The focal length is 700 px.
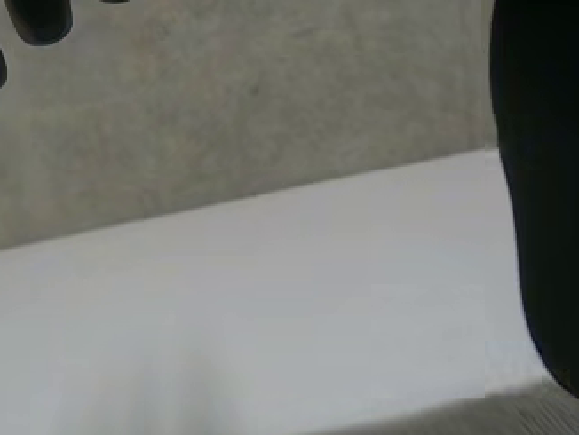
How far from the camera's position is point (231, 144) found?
664 mm

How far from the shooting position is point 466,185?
2.034 ft

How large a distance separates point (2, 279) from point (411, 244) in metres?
0.353

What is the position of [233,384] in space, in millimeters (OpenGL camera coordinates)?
(-32, -96, -393)

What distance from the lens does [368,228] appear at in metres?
0.568

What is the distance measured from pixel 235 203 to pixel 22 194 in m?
0.202

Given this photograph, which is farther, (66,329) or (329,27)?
(329,27)

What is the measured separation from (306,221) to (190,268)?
11.3cm

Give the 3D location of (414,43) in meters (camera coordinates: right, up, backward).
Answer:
(0.114, 0.159, -0.655)

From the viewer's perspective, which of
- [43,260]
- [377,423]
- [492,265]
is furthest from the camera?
[43,260]

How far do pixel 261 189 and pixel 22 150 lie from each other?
0.745 ft

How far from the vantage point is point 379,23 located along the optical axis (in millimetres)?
644

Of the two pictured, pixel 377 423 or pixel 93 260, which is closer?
pixel 377 423

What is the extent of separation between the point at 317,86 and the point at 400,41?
3.36 inches

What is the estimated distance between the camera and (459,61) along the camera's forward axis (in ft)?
2.186

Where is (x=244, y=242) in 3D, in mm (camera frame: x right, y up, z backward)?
(-38, -21, -584)

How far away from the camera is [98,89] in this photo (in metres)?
0.629

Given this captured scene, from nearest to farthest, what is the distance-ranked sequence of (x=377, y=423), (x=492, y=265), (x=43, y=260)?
(x=377, y=423)
(x=492, y=265)
(x=43, y=260)

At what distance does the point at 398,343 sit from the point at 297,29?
33.7cm

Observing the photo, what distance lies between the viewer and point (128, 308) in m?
0.505

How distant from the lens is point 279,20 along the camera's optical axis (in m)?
0.630

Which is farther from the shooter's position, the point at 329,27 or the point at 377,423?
the point at 329,27

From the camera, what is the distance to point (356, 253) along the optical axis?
529 mm
